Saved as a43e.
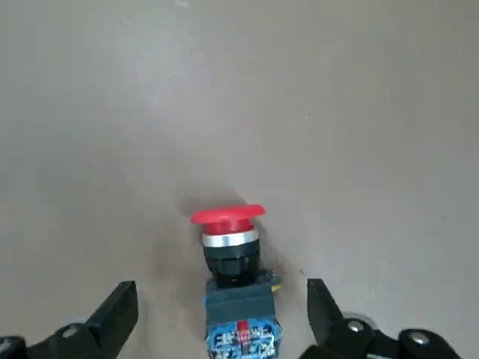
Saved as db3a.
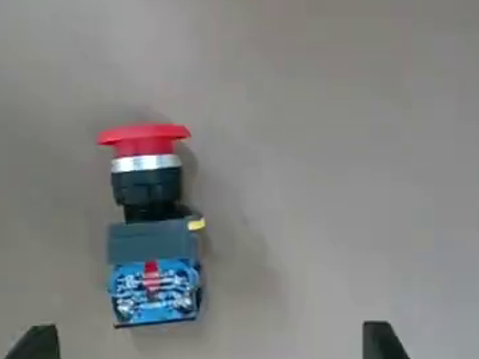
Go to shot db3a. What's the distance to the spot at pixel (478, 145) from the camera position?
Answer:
233 mm
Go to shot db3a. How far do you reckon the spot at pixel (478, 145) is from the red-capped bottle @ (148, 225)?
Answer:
151 mm
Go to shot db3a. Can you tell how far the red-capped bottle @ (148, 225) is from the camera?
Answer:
200 mm
